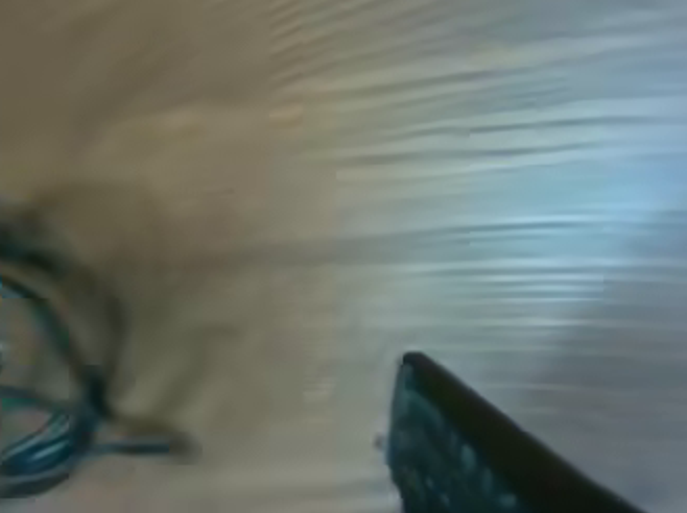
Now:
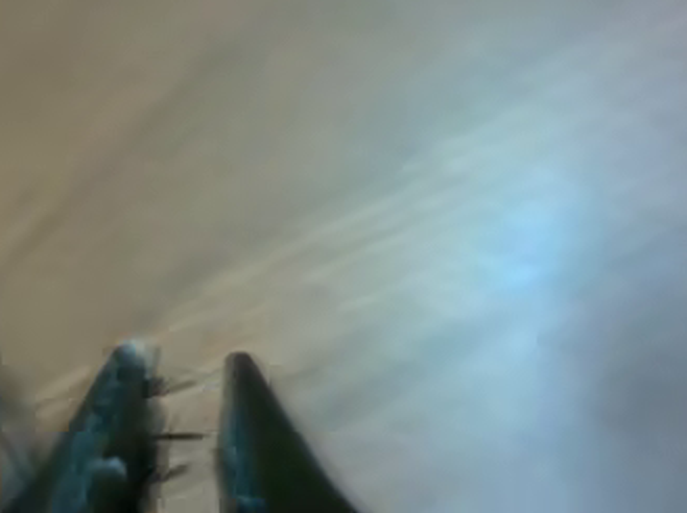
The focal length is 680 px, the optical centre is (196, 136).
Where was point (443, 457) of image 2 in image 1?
out of view
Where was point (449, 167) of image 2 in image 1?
out of view
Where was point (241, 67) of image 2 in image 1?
out of view
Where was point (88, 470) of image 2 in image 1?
on the gripper
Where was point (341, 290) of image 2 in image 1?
out of view
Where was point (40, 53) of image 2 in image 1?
out of view
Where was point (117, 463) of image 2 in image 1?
on the gripper
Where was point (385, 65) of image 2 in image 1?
out of view
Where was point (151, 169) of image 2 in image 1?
out of view
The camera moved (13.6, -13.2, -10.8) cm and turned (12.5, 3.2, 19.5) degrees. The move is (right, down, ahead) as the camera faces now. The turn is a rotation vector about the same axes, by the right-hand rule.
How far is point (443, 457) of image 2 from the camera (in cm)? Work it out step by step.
In image 1: out of view, so can't triangulate
Depth by eye ≈ 29.2 cm
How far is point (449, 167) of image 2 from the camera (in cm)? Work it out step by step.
In image 1: out of view, so can't triangulate
Depth by eye ≈ 31.1 cm
